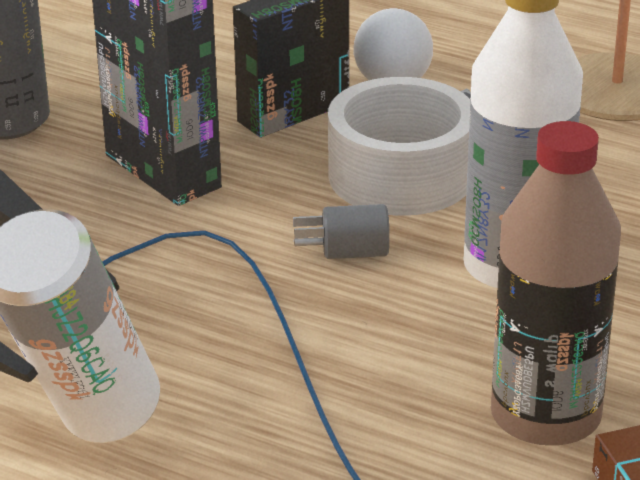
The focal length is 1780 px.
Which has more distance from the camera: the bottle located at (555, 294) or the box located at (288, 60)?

the box

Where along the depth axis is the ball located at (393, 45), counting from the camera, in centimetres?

124.1 cm

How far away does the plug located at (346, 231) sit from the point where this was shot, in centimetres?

108.3 cm

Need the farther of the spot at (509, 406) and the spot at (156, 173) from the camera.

the spot at (156, 173)

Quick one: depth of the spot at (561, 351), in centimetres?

92.0 cm

